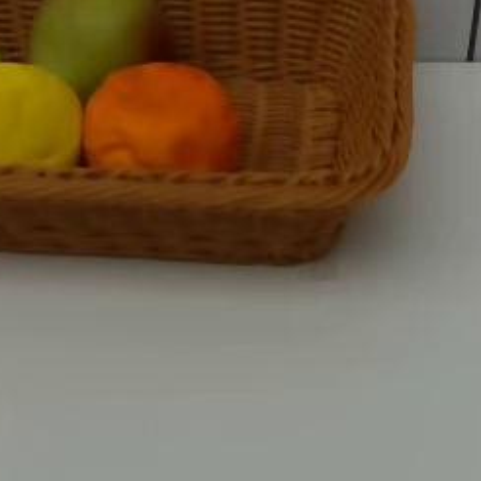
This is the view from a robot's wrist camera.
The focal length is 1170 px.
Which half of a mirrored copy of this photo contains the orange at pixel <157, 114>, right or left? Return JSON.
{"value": "right"}
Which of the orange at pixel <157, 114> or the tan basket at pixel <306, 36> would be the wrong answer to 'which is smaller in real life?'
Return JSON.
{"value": "the tan basket"}
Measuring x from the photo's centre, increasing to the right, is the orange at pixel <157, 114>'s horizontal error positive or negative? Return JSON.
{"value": "negative"}
